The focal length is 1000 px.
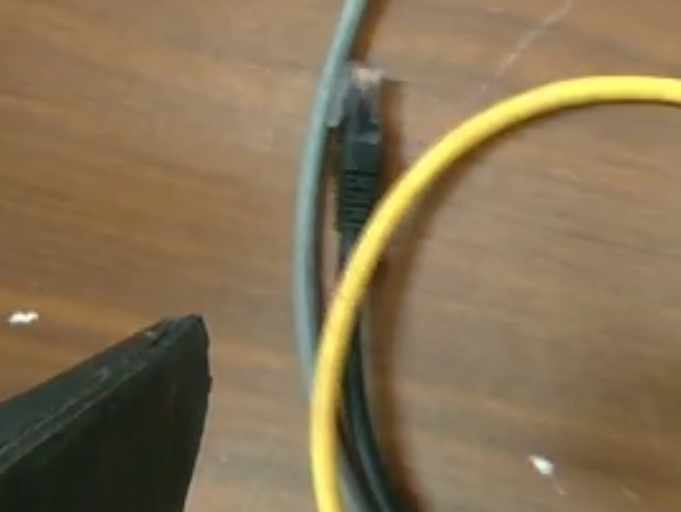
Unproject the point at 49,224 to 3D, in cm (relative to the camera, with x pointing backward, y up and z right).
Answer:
(-29.8, 0.9, -8.1)

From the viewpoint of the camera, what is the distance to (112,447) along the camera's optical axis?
4.64 inches

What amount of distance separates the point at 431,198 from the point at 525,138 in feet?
0.10

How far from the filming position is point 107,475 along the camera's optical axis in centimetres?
11.7

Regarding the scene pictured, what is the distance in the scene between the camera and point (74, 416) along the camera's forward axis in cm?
10.9

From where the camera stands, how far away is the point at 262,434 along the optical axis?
0.885 feet

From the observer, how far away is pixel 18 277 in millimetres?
300

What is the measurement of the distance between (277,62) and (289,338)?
0.07m

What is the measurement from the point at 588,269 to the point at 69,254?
0.15 m

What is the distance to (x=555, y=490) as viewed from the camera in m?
0.24

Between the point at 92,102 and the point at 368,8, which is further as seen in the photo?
the point at 92,102

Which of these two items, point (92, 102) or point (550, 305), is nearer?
point (550, 305)

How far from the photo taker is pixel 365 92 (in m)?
0.26

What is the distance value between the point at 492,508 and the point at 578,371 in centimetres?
4.0

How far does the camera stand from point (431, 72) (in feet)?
0.85

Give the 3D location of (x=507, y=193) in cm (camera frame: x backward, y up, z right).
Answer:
(-25.1, 1.6, 4.3)

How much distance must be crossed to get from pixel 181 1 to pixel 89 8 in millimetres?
29

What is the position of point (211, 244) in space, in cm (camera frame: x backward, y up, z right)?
(-27.9, 0.3, -3.4)

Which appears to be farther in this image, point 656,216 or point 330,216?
point 330,216

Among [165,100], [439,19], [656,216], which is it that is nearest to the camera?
[656,216]

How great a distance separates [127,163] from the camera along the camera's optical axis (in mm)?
291

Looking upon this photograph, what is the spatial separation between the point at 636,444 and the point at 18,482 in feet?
0.56

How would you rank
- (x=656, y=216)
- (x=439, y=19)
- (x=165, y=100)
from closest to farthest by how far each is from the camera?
(x=656, y=216) < (x=439, y=19) < (x=165, y=100)
